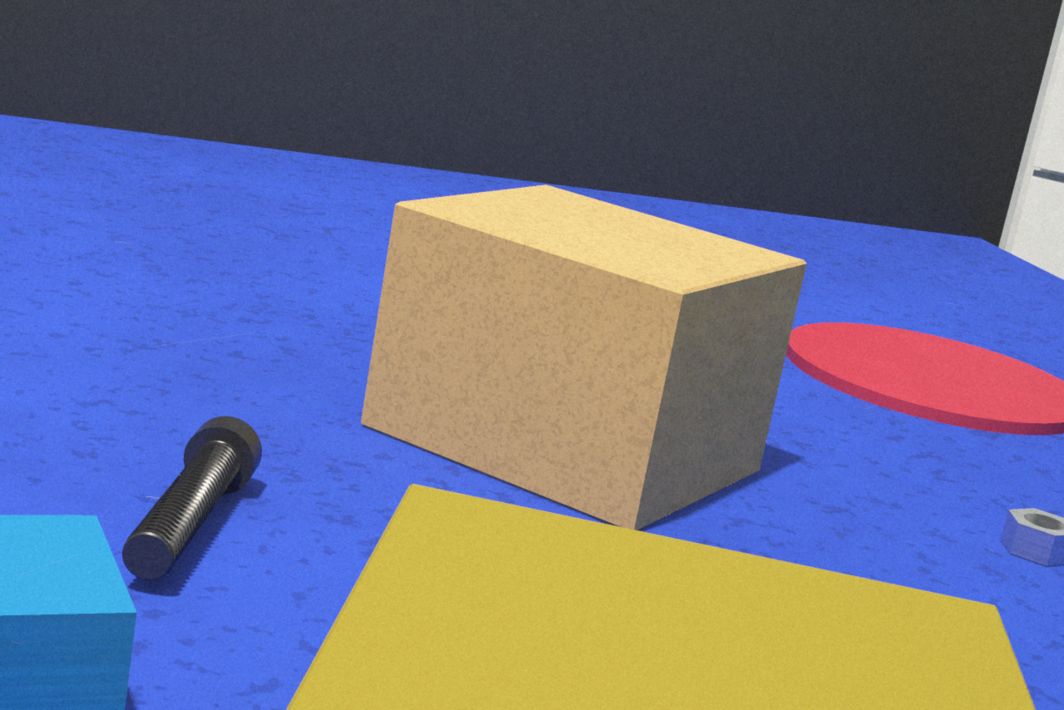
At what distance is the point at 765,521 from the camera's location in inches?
16.15

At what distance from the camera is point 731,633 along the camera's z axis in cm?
26.8

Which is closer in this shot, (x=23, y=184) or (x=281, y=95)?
(x=23, y=184)

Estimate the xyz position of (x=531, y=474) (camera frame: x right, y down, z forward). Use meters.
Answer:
(0.000, 0.028, 0.399)

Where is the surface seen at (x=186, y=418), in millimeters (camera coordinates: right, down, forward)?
(-84, 15, 408)

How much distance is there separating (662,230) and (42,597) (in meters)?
0.233

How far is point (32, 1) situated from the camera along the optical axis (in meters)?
0.715

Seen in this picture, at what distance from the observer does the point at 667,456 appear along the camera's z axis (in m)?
0.390

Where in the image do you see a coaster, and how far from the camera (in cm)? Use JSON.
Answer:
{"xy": [931, 377], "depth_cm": 55.8}

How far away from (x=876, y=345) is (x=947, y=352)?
0.029 m

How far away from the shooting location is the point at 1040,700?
1.113ft

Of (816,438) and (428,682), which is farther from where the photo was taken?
(816,438)

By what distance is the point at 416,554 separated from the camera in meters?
0.276

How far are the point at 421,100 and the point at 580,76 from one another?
3.01 inches

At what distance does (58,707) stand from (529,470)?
0.179 meters

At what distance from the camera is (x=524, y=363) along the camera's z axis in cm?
39.5

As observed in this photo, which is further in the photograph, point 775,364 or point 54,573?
point 775,364

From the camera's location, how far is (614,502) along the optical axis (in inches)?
15.26

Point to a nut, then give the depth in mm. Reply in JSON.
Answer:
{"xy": [1035, 536], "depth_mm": 415}
